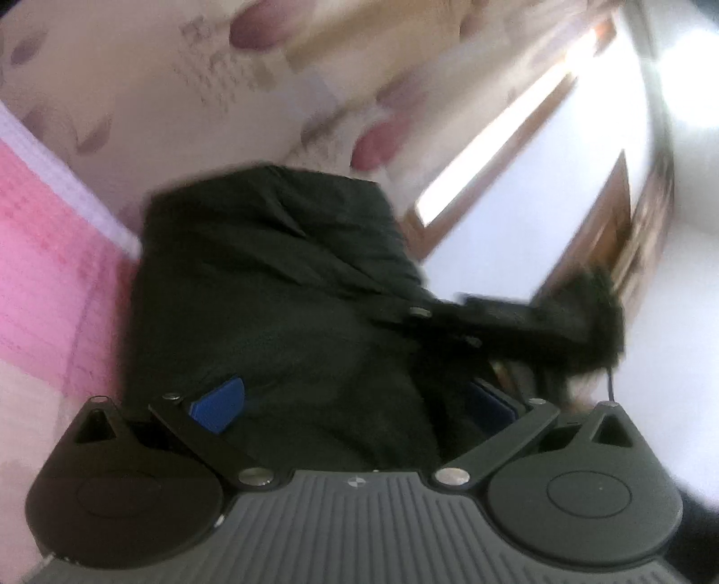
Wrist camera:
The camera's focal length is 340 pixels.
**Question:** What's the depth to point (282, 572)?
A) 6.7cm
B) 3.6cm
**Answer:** B

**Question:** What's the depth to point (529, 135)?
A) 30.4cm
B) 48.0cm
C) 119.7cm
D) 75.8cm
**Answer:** D

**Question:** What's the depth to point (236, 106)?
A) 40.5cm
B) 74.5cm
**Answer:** A

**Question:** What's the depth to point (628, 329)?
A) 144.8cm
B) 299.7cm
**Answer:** A

